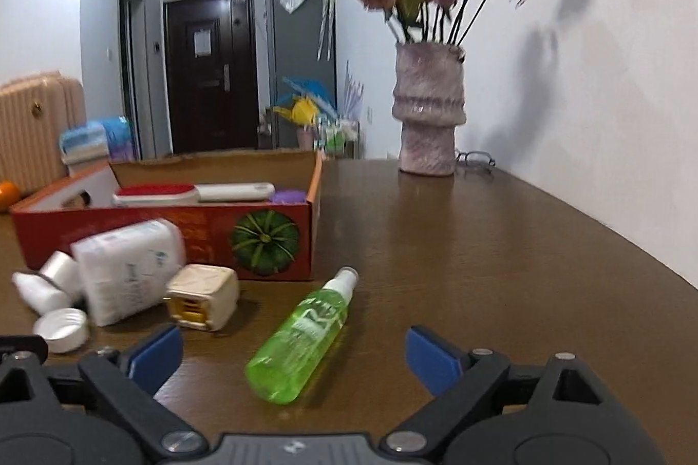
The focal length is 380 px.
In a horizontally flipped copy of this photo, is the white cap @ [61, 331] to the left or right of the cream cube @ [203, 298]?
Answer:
right
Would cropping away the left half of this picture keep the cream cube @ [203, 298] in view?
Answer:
no
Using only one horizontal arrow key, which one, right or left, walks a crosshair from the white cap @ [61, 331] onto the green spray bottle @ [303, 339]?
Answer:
right
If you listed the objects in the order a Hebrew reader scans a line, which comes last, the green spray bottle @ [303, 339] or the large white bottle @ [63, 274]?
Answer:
the large white bottle
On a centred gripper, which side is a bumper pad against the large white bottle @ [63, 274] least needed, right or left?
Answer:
right
